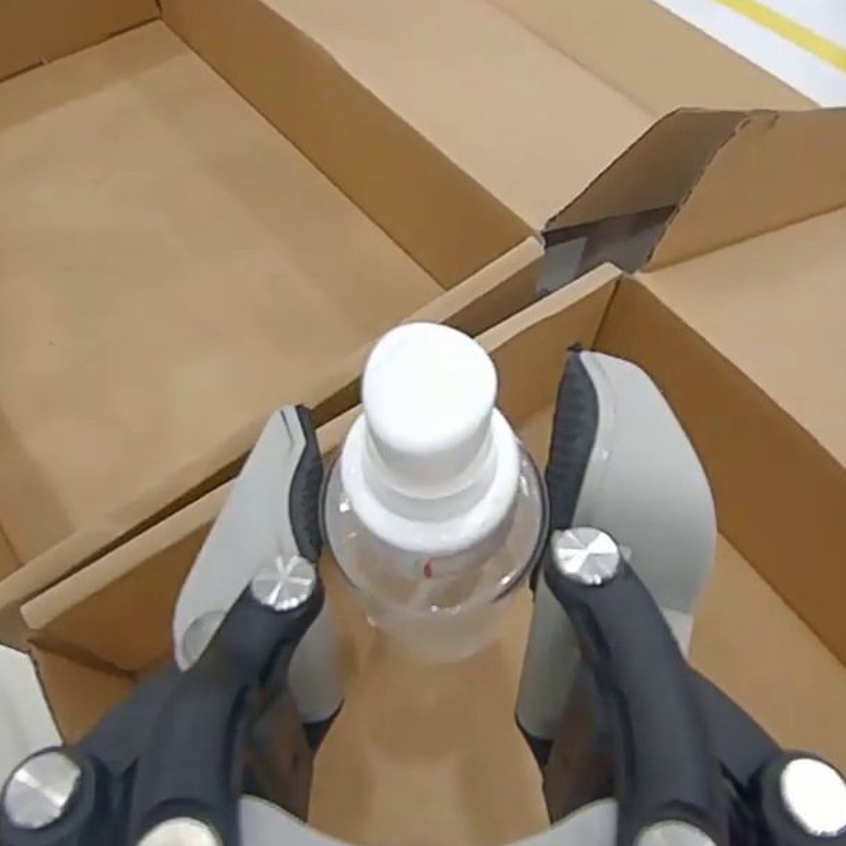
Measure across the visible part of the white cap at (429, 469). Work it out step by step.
Actual size ≈ 3.2 cm
Endpoints: (408, 552), (466, 334)
Size in the image = √((466 - 408)² + (552 - 334)²) = 226 px
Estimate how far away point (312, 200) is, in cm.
32.6
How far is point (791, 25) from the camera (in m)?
1.500
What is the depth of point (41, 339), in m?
0.284
